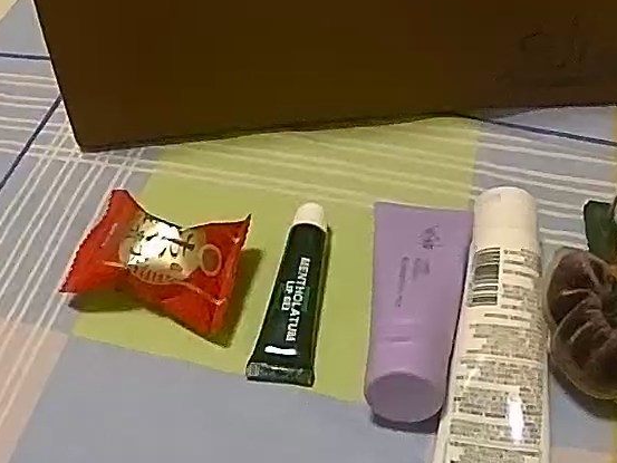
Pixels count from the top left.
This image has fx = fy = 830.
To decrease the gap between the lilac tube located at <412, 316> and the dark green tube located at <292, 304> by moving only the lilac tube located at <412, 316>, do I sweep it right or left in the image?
left
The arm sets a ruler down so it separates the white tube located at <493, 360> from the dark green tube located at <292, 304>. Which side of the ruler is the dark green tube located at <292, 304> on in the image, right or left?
left
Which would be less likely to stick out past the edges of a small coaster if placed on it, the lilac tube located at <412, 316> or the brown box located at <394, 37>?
the lilac tube
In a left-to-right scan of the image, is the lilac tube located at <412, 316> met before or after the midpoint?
after
